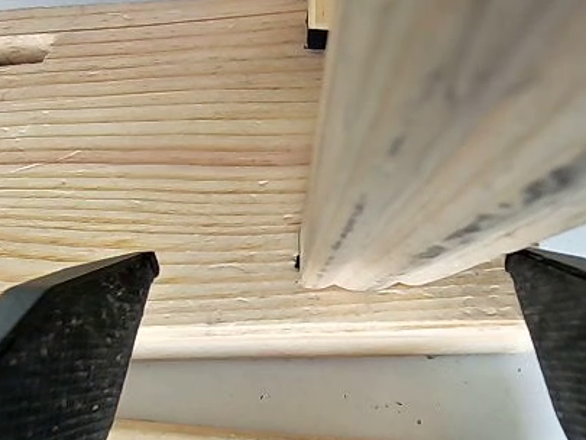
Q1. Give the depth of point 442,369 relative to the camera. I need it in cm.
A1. 13.2

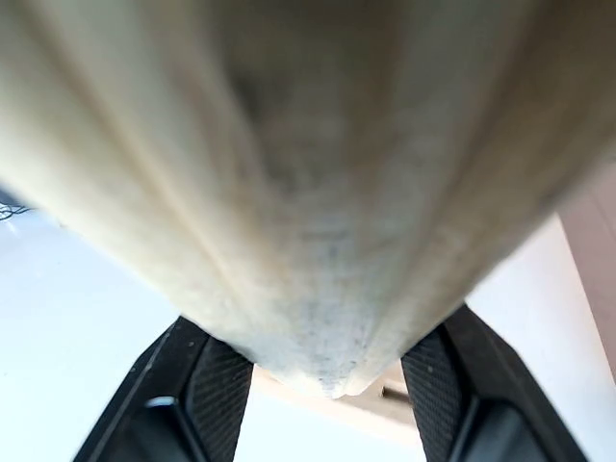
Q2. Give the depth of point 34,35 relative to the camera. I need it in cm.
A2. 3.1

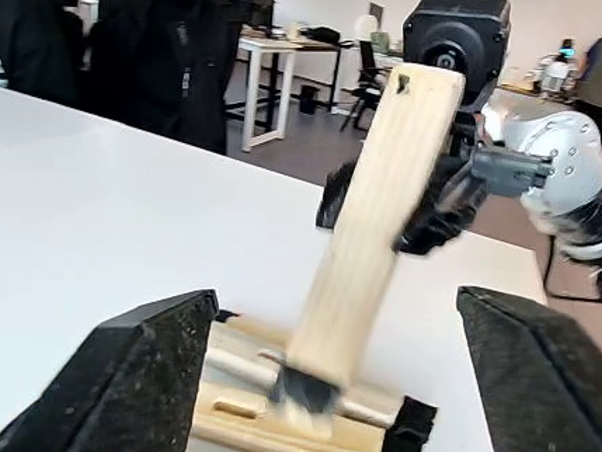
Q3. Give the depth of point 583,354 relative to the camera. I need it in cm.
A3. 6.0

